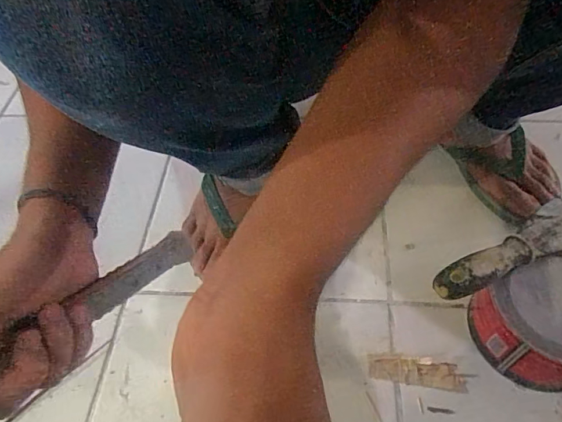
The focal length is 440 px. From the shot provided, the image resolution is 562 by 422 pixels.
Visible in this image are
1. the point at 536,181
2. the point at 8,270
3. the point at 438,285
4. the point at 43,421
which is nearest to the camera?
the point at 8,270

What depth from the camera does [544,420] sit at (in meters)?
0.411

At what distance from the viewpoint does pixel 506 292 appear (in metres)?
0.408

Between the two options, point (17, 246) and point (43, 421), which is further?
point (43, 421)

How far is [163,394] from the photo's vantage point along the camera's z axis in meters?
0.445

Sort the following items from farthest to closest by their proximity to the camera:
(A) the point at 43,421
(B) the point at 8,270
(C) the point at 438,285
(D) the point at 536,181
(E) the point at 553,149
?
(E) the point at 553,149 → (D) the point at 536,181 → (A) the point at 43,421 → (C) the point at 438,285 → (B) the point at 8,270

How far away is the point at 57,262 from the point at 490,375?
40.8cm

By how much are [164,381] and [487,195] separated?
43.8 centimetres

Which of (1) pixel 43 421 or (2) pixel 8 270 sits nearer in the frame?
(2) pixel 8 270

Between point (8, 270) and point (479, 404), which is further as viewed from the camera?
point (479, 404)

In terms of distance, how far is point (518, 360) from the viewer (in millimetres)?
402

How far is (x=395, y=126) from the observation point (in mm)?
229

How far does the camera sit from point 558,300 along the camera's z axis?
0.404 m

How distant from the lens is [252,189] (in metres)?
0.496

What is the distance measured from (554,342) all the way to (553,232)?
113mm

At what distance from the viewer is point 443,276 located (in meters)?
0.391

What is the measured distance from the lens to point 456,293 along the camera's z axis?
0.386 m

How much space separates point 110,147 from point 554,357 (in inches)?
16.68

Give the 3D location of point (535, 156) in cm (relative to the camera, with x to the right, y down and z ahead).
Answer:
(32.5, -6.9, 55.7)

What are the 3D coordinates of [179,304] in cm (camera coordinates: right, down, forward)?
(-11.7, 10.7, 50.5)

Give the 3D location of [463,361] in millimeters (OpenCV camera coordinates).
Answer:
(187, 154, 447)

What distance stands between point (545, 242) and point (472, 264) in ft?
0.320
